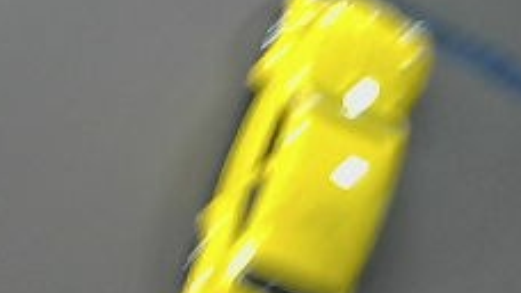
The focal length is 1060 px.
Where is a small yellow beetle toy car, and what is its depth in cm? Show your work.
Position in the image: (289, 223)
Edges: (229, 155), (384, 211)
Span in the image = √((384 - 229)² + (211 - 155)²) = 165 px
True span ≈ 4.8 cm
Depth = focal length × true span / span in the image = 1060 × 4.8 / 165 = 30.8 cm
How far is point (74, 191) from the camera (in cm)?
31.4
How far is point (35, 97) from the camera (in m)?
0.316
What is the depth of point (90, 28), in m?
0.323
